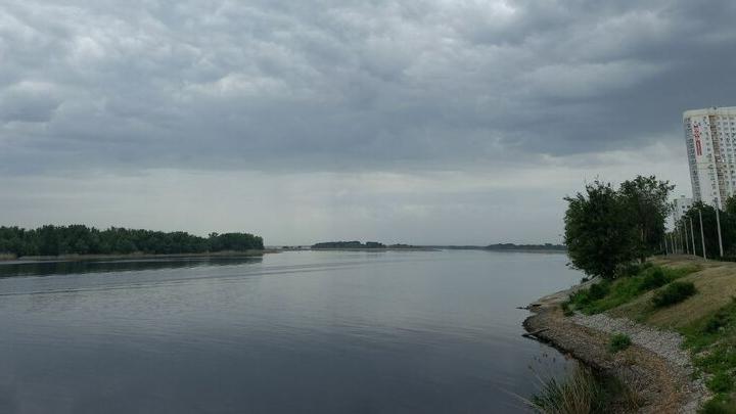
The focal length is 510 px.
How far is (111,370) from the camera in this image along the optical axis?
35219 millimetres

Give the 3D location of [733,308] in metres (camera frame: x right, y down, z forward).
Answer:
(21.23, 5.88, 29.81)

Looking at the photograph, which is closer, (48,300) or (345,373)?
(345,373)

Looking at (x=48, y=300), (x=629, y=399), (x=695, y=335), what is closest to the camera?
(x=629, y=399)

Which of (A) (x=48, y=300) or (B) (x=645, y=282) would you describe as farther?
(A) (x=48, y=300)

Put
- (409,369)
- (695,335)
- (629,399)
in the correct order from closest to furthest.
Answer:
(629,399), (695,335), (409,369)

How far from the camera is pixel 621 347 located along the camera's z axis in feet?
113

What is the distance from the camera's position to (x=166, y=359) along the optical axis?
38.9 meters

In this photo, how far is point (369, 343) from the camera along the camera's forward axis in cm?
4453

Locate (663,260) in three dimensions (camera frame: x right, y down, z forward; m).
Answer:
(44.80, 8.05, 77.69)

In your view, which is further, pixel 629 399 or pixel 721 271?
pixel 721 271

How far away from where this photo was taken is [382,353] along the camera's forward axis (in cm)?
4059

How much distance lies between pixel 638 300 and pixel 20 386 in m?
46.5

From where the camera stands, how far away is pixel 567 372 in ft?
91.2

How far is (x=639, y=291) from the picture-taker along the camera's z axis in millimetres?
46844

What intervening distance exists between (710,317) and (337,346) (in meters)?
27.0

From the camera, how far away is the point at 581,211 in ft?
207

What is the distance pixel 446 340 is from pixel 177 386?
76.0 ft

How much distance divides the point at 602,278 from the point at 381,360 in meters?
40.1

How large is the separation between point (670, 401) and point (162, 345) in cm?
3807

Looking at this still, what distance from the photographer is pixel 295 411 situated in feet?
88.0

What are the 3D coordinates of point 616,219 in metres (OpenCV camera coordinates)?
(29.92, 1.47, 61.69)

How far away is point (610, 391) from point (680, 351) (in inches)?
226
